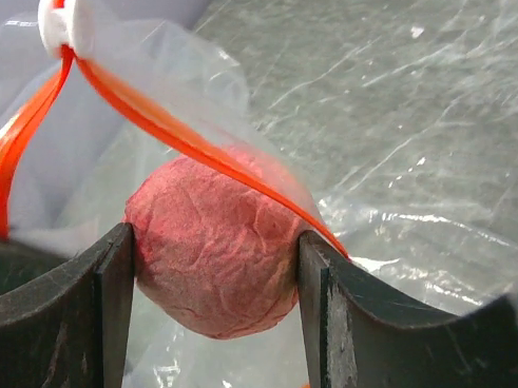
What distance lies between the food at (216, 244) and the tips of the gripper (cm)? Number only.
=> 1.8
